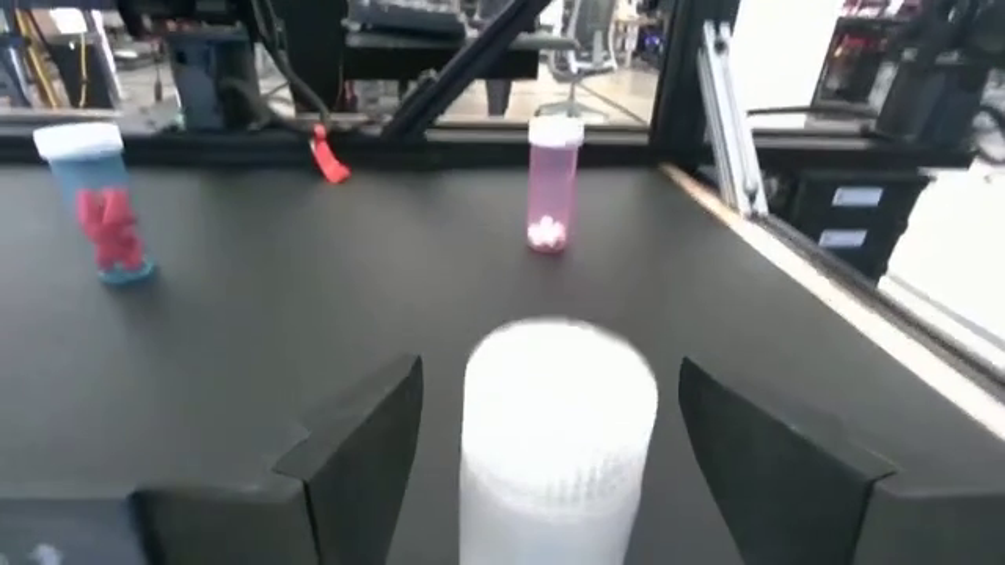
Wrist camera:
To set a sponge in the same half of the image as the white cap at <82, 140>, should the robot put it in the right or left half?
Left

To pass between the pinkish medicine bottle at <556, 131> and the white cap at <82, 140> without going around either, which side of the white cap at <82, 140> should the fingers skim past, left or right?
Right

